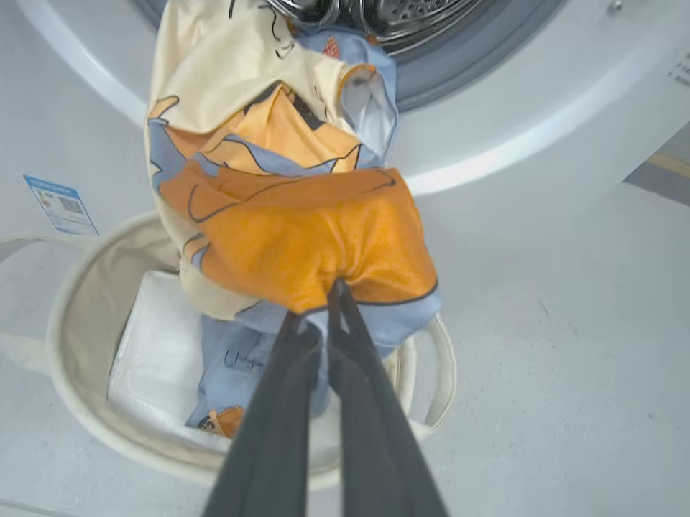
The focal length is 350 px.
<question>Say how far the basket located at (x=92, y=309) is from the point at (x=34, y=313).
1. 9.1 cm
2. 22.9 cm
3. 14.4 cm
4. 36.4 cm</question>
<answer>2</answer>
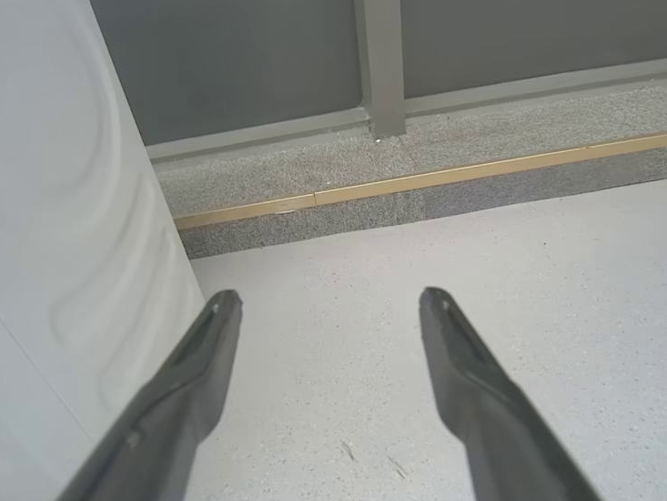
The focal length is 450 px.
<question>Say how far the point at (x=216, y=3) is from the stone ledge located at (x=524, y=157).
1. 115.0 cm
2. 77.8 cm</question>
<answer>2</answer>
